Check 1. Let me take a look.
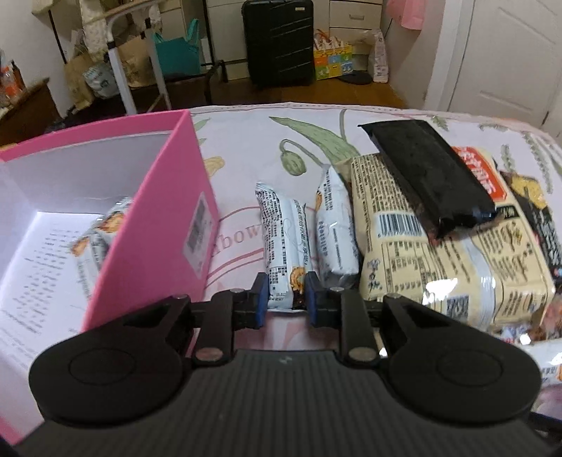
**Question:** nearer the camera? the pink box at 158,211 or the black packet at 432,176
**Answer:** pink box

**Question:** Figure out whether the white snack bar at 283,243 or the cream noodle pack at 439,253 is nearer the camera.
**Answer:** cream noodle pack

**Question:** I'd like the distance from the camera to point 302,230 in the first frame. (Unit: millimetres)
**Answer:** 180

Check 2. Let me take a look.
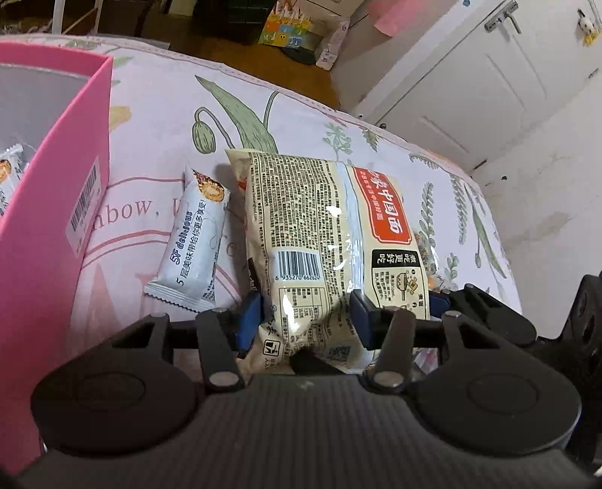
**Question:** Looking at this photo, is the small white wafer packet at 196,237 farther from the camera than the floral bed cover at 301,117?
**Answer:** no

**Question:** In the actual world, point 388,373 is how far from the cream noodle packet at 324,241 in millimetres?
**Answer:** 110

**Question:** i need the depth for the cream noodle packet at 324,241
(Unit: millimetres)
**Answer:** 167

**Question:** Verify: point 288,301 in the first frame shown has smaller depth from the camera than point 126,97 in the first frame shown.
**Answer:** yes

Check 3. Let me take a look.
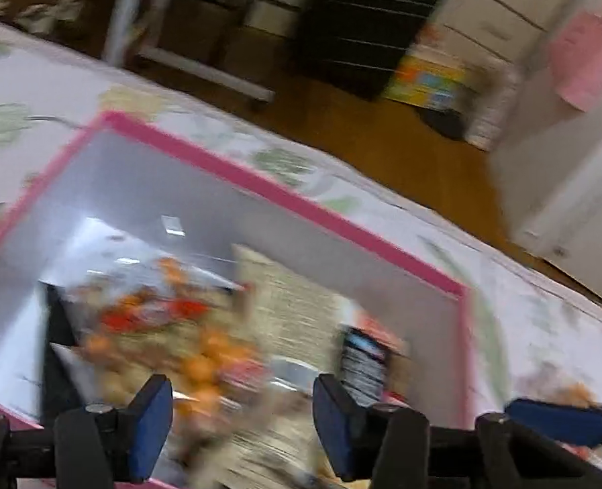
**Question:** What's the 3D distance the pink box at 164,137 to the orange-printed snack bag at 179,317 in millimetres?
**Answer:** 119

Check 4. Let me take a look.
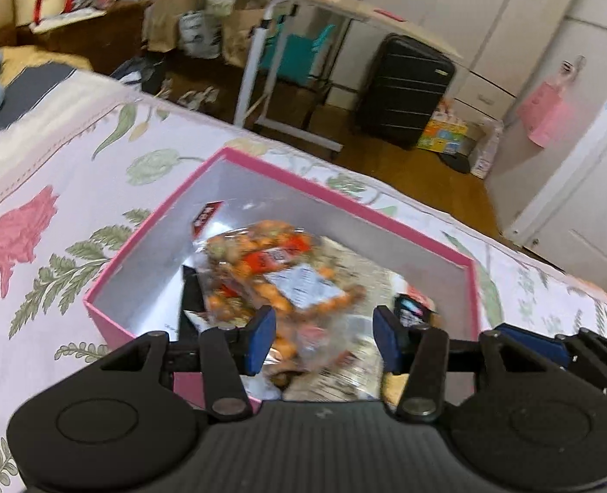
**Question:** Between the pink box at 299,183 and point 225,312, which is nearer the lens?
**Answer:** point 225,312

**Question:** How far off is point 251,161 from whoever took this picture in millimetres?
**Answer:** 306

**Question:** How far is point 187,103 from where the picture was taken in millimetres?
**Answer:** 1209

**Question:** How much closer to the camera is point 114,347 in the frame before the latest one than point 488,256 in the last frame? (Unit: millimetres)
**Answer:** 248

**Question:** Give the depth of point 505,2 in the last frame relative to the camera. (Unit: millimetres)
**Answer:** 1021

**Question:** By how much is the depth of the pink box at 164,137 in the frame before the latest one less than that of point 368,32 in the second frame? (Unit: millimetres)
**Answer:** 859

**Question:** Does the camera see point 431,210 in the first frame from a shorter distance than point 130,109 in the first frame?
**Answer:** yes

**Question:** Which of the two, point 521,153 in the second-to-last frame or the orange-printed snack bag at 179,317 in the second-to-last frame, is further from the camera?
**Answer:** point 521,153 in the second-to-last frame

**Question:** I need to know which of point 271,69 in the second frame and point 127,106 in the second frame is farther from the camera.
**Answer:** point 271,69 in the second frame

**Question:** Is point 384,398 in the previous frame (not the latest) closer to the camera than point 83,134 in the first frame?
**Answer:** no

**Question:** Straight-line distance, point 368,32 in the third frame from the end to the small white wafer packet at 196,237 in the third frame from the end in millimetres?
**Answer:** 1500

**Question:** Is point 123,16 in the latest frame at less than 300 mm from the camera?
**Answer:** no

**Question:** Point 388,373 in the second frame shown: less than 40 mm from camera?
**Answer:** no

